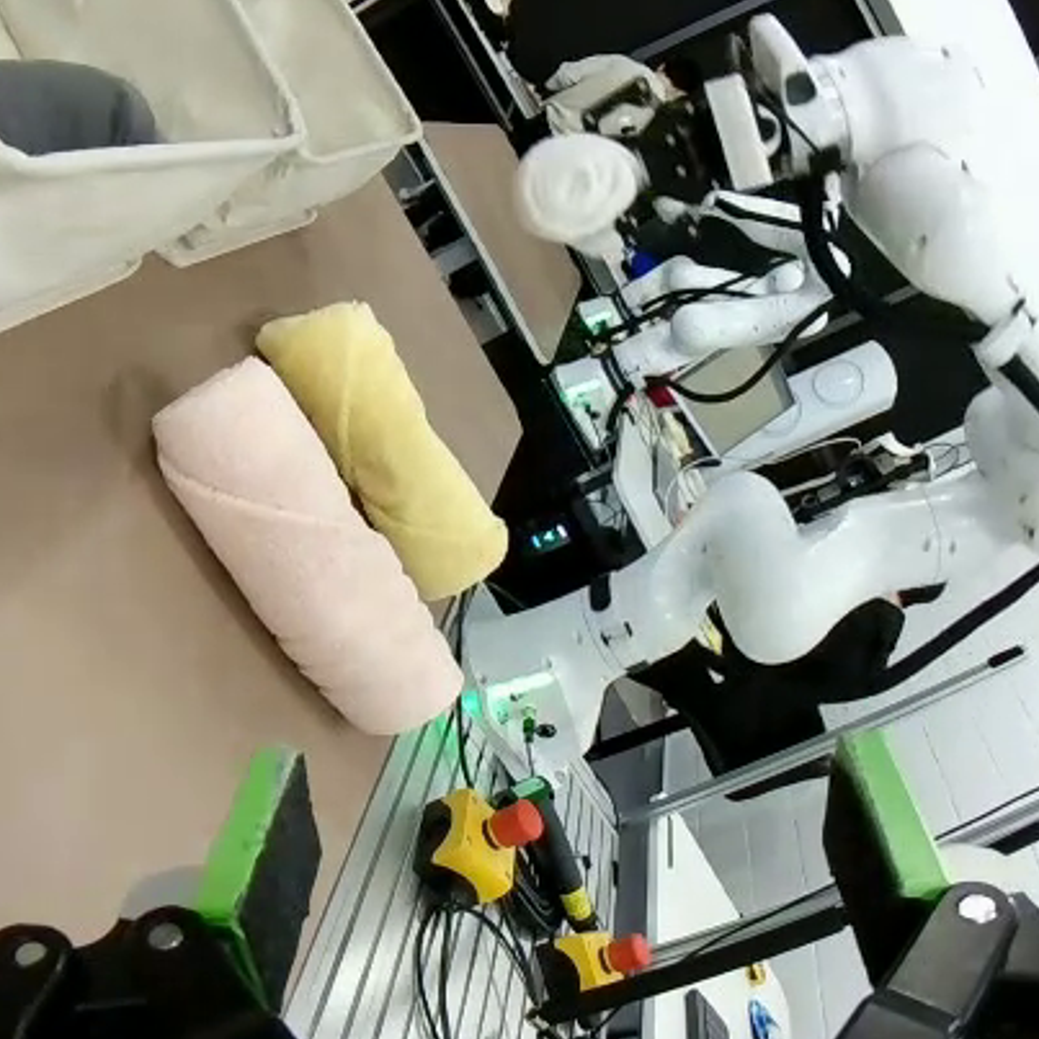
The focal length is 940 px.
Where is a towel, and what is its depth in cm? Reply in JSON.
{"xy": [246, 465], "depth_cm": 43.3}
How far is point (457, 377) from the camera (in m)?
0.983
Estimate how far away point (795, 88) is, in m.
0.598
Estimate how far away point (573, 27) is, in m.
4.221
